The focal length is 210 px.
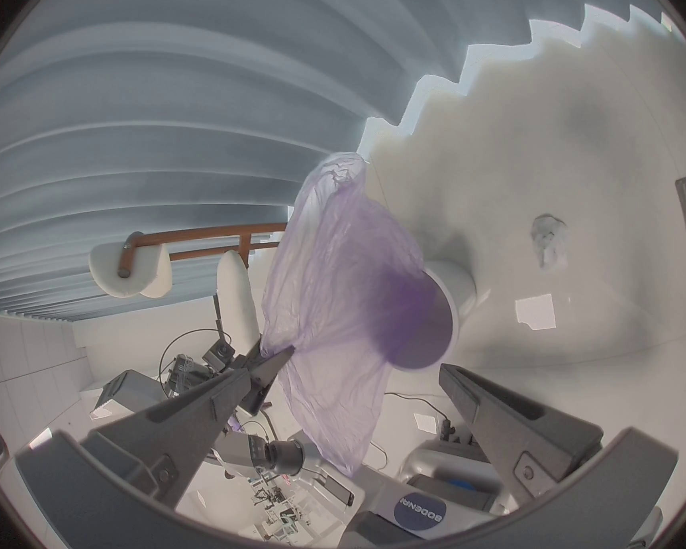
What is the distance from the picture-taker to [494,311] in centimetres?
43.8

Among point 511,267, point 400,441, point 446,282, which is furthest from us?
point 400,441

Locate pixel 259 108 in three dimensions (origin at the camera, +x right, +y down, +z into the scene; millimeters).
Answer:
(-204, -402, 397)

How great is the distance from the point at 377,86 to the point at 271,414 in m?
3.354

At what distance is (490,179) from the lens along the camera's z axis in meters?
0.400

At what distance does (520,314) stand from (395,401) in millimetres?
556

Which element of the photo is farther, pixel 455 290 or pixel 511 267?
pixel 511 267

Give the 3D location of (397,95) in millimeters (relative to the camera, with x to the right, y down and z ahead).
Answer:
(146, -487, 442)

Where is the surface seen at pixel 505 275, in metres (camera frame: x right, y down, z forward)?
(0.386, 0.004, 0.410)

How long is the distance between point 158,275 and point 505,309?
1059mm

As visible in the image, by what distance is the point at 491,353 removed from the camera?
0.445 metres

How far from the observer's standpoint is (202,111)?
12.85 inches

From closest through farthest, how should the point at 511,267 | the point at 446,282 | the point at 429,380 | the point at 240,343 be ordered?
1. the point at 446,282
2. the point at 511,267
3. the point at 240,343
4. the point at 429,380

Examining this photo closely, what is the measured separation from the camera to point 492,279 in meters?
0.437

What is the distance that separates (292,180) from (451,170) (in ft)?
1.737

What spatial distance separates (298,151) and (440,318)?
703mm

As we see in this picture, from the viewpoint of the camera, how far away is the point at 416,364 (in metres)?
0.371

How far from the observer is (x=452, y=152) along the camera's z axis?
454 mm

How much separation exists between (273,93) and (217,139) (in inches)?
8.49

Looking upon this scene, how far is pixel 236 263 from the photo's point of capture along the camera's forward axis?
21.13 inches

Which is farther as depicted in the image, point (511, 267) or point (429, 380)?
point (429, 380)

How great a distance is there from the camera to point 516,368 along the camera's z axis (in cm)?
39.5

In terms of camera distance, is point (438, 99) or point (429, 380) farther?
point (429, 380)
